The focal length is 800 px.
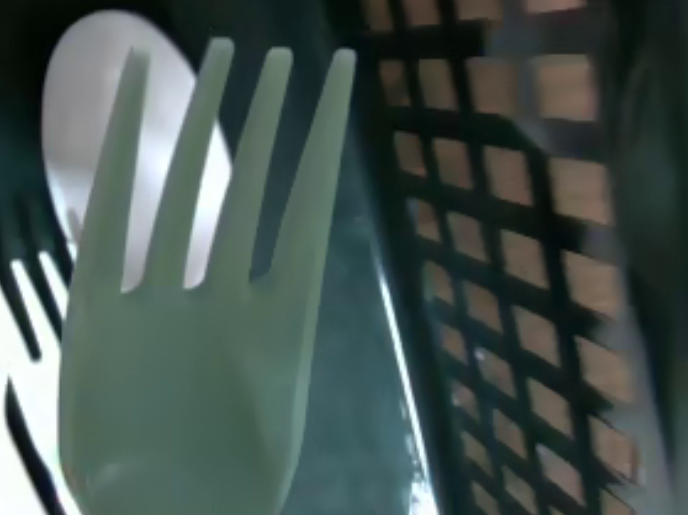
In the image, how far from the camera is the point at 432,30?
15.7cm

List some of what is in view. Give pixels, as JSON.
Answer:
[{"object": "pale green fork", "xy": [198, 291]}]

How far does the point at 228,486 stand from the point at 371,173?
10.5 cm

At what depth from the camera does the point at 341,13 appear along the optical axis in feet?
0.541

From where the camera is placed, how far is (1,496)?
16.5 cm

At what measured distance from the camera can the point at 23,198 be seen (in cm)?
15.2

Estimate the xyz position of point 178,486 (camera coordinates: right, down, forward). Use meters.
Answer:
(-0.017, 0.023, 0.079)

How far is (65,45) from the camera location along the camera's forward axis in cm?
14.9

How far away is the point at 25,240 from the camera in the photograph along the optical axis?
0.154 m

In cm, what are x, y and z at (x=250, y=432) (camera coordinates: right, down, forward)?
(-1.0, 1.8, 8.0)

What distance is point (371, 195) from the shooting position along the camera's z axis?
6.93 inches

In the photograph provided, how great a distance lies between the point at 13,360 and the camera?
0.520 ft
